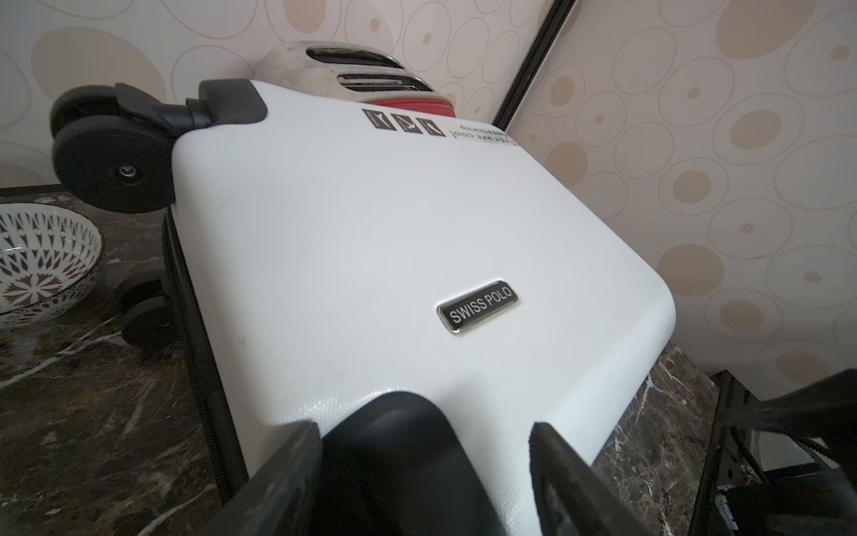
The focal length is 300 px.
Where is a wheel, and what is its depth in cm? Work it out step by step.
Location: (111, 153)
Opposite edges: (112, 211), (113, 116)
Size in pixels = sqrt((113 - 112)^2 + (211 - 116)^2) = 95 px
Actual size ≈ 5.0 cm
Distance from the camera = focal length * actual size / size in pixels = 300 * 5.0 / 95 = 15.8 cm
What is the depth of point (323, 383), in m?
0.101
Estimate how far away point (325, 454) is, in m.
0.091
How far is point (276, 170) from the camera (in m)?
0.158
